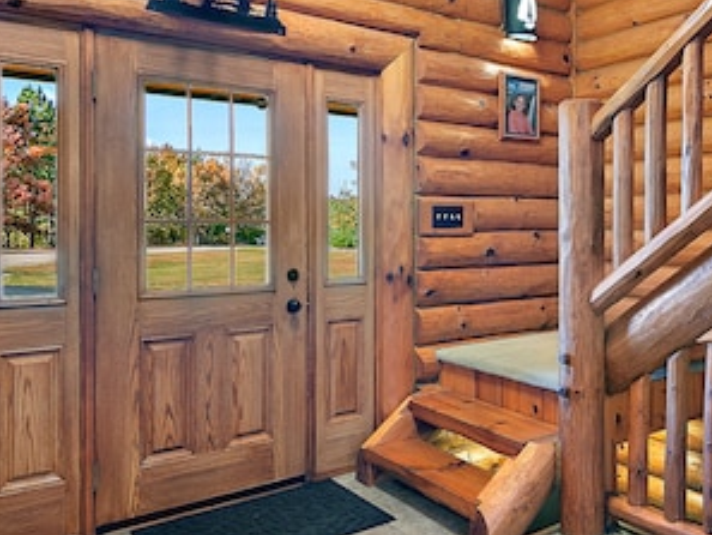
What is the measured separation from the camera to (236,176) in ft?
11.6

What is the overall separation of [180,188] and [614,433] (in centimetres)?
229

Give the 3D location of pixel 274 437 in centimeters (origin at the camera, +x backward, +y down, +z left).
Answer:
(-365, 85, 37)

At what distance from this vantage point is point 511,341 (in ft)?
13.6

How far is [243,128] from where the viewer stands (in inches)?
139

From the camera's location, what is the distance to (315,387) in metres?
3.74

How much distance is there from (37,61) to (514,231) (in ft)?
8.82

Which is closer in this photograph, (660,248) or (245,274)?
(660,248)

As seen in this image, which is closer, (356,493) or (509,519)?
(509,519)

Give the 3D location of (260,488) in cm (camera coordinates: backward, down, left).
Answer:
(-363, 109, 44)

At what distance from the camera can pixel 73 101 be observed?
10.4ft

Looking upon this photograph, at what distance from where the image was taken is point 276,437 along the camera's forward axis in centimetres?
365

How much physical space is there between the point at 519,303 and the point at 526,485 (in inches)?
67.0

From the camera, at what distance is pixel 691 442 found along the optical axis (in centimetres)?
377

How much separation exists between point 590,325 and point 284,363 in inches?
62.8

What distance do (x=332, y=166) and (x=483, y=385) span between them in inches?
55.4

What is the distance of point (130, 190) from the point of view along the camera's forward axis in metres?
3.29

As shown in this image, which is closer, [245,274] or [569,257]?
[569,257]

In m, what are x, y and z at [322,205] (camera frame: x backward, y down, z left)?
(-3.73, -0.33, 0.15)

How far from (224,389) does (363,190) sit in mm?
1243

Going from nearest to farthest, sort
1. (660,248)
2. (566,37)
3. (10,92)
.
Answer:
1. (660,248)
2. (10,92)
3. (566,37)

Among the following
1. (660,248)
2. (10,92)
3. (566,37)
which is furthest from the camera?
(566,37)

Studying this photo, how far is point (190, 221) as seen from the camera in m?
3.45
